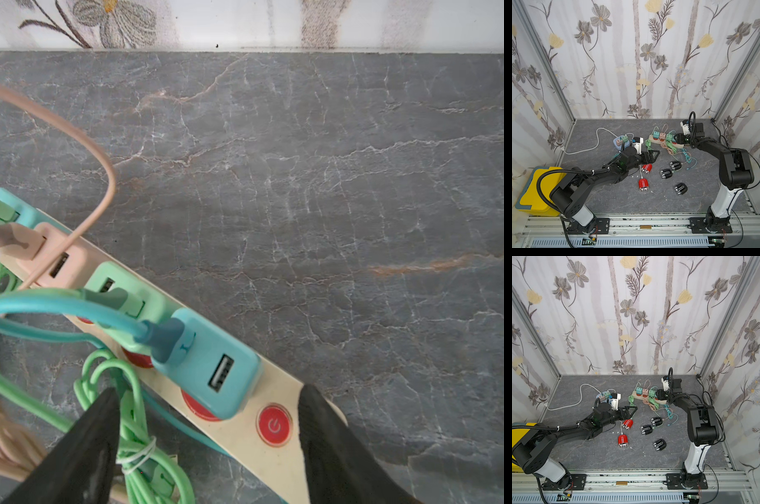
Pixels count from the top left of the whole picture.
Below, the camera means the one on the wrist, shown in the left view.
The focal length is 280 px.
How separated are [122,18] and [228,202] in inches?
9.52

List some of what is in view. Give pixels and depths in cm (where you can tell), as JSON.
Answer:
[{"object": "teal adapter", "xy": [213, 361], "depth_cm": 10.8}, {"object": "teal lead", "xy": [38, 305]}]

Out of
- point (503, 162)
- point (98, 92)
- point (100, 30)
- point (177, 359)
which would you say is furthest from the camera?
point (100, 30)

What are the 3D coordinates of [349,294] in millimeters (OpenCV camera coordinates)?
(58, 24, 191)

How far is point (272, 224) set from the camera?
8.22 inches

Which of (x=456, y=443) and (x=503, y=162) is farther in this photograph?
(x=503, y=162)

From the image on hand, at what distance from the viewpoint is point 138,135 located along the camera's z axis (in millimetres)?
243

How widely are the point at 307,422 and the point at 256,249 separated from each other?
123 millimetres

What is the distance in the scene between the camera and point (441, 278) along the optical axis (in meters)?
0.192

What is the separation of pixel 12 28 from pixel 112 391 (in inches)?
17.97

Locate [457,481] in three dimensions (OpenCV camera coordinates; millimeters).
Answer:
(98, 105, 161)

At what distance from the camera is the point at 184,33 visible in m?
0.284

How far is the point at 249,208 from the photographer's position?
214 millimetres

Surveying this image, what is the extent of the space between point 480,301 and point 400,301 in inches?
1.59

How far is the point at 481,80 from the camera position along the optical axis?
0.776 ft

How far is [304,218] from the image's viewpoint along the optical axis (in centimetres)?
20.9

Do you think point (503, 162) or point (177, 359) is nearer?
point (177, 359)

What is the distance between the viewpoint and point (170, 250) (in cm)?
20.6
